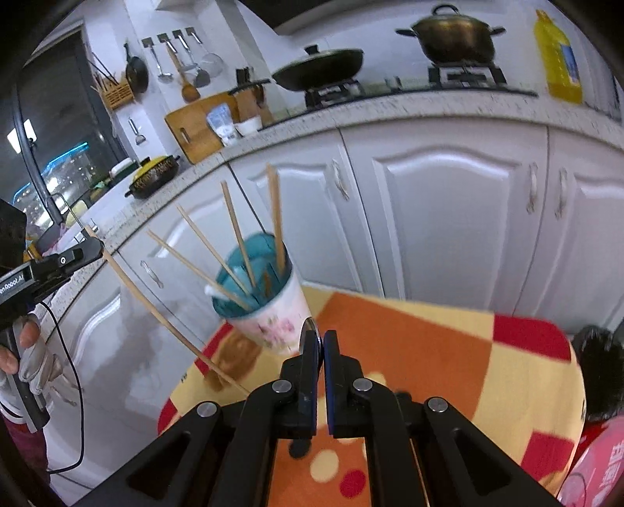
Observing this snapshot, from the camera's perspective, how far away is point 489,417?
0.17m

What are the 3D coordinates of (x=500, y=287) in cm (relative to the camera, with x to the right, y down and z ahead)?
(49.6, 2.9, 49.8)

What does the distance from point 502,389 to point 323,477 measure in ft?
0.74

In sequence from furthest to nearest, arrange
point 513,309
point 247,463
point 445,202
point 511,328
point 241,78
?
point 241,78 > point 513,309 > point 445,202 > point 511,328 > point 247,463

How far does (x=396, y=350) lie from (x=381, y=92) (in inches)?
21.54

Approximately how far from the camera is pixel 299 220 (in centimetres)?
76.8

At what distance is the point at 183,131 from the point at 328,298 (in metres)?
0.95

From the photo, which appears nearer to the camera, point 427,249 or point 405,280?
point 427,249

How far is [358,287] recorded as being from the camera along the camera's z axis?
859mm

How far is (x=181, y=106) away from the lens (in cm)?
74.4

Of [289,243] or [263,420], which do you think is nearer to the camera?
[263,420]

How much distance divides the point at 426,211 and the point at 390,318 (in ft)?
1.01

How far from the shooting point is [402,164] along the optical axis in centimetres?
44.5

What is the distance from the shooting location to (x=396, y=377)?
0.26 meters

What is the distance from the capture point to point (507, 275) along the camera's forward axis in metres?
0.46

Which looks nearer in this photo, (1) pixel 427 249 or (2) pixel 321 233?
(1) pixel 427 249

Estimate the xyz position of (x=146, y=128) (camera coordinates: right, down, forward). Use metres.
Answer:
(-0.855, -0.756, 0.819)

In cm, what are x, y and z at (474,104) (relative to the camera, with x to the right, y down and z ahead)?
(26.3, -28.3, 25.0)

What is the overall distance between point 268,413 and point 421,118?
0.48 m

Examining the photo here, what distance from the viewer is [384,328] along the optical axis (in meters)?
0.32

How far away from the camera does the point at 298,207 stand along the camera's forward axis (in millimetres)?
722

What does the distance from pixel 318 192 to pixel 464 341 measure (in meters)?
0.53

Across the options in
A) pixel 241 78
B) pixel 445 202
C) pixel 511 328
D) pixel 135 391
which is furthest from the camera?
pixel 241 78
